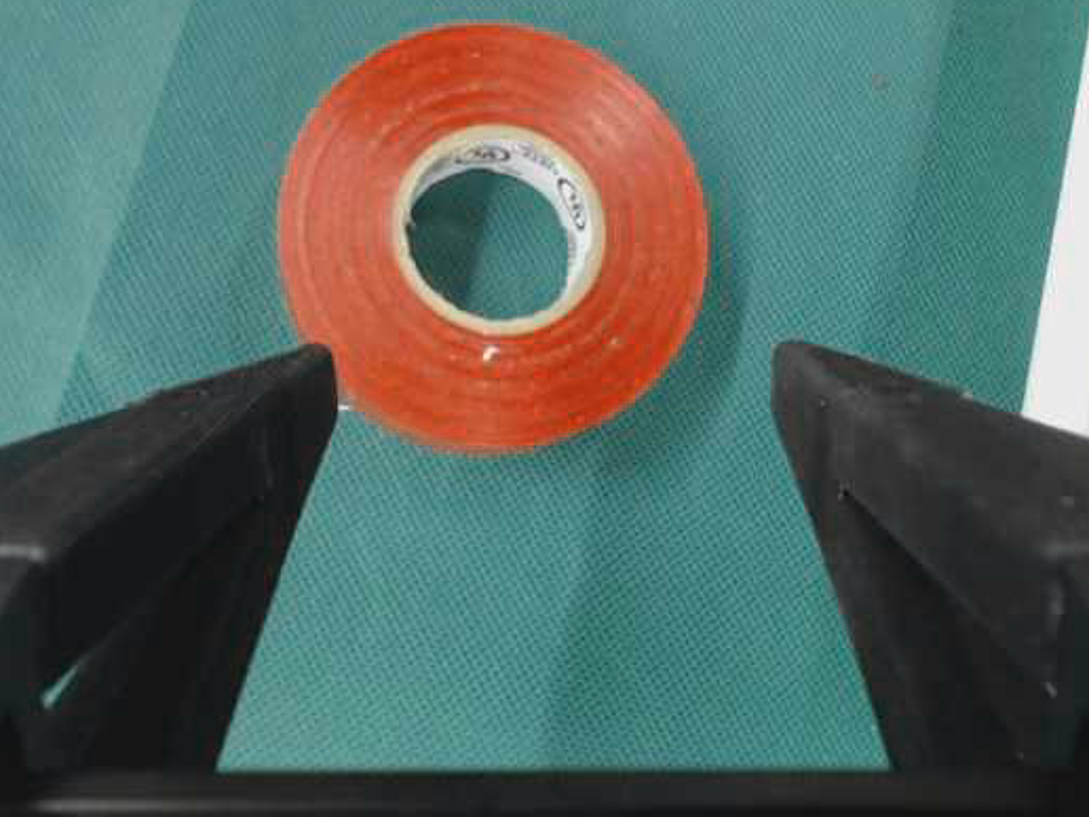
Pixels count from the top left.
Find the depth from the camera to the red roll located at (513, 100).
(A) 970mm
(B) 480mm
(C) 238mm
C

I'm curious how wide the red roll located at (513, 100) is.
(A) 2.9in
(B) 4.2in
A

